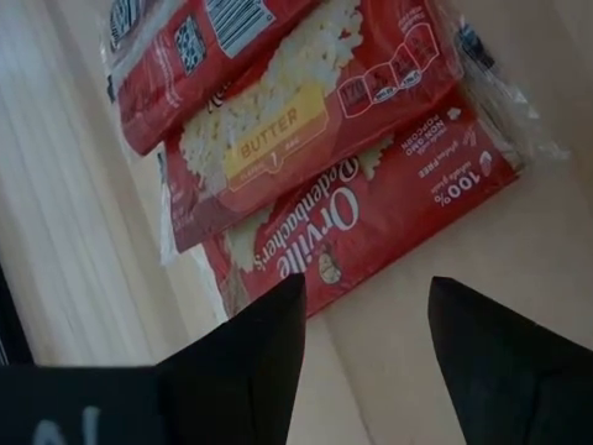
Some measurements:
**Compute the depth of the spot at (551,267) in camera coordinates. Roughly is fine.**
Roughly 13 centimetres.

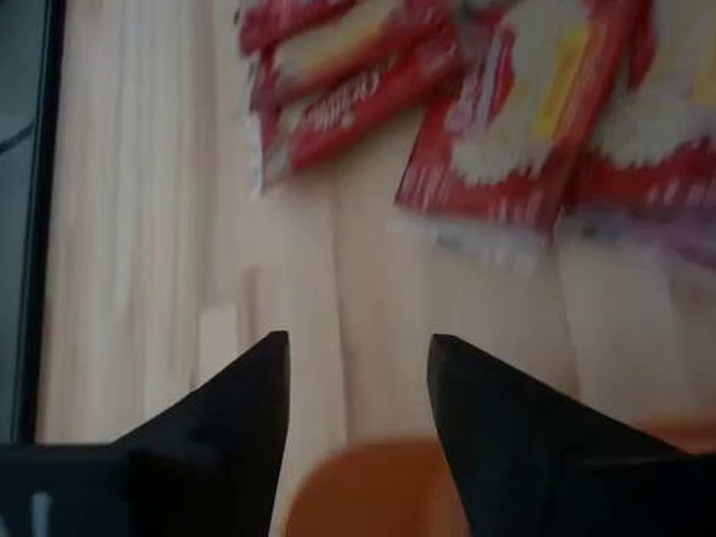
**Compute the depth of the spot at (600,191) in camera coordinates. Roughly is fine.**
Roughly 25 centimetres.

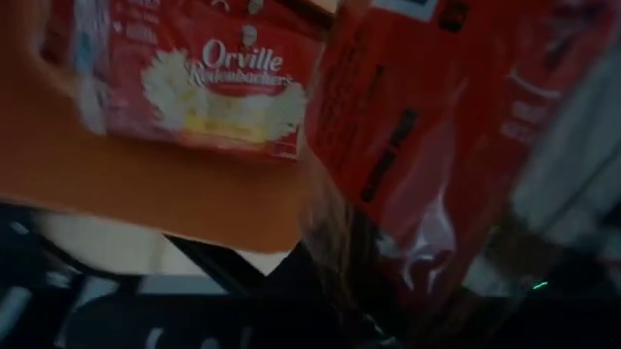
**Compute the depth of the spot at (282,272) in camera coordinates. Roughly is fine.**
Roughly 7 centimetres.

